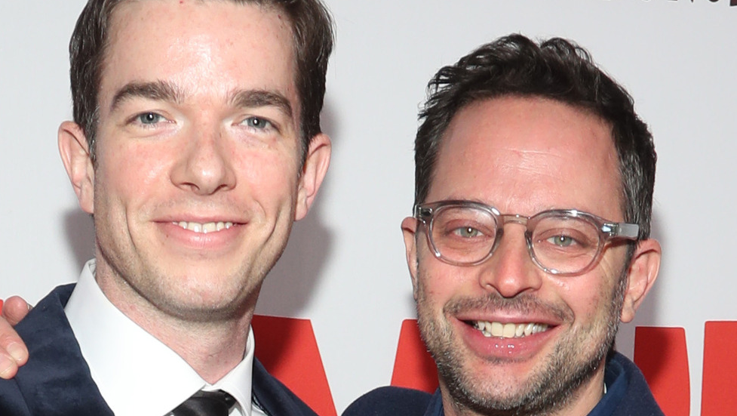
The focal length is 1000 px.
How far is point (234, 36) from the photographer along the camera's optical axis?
237cm

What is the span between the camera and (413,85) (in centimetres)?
349

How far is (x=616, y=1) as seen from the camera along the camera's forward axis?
366cm

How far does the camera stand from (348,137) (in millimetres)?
3465

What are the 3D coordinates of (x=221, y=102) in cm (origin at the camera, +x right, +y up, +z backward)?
(-34, 24, -232)

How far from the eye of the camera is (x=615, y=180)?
251cm

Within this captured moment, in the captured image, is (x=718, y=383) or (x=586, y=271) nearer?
(x=586, y=271)

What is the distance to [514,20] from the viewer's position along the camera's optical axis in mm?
3579

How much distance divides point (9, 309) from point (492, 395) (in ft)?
4.32

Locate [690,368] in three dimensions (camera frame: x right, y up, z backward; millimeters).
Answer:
(1186, -592, -3697)

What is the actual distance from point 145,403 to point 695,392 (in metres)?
2.23

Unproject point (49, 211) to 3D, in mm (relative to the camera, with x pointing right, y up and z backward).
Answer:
(-1021, -12, -3208)

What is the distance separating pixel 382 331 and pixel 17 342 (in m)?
1.51

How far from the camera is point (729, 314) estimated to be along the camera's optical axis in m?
3.70

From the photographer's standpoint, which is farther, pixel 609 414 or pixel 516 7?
pixel 516 7

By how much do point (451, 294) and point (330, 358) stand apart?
114cm

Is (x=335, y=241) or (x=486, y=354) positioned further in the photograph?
(x=335, y=241)

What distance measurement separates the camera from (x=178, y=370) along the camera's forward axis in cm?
235

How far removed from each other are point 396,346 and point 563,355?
119 centimetres

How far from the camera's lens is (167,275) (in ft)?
7.65

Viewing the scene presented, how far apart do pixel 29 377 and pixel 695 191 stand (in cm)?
249
